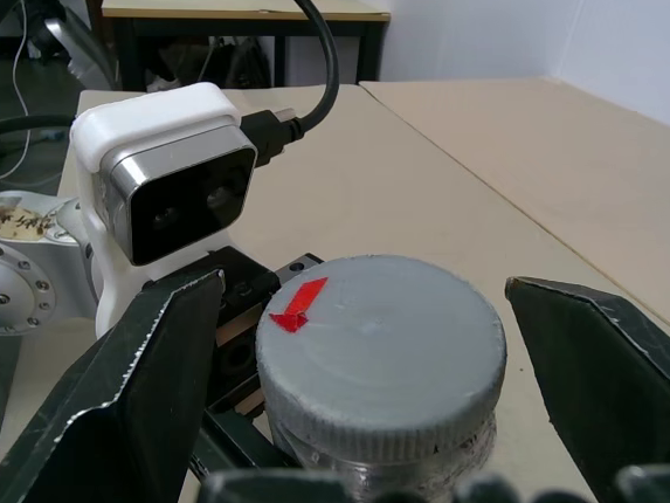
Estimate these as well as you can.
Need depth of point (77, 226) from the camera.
Approx. 19.3cm.
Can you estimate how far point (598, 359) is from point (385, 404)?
Approx. 3.4cm.
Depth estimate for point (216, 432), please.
Approx. 13.8cm.
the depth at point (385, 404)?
Approx. 7.1cm.
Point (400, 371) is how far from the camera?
Approx. 7.6cm.
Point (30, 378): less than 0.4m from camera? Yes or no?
Yes.
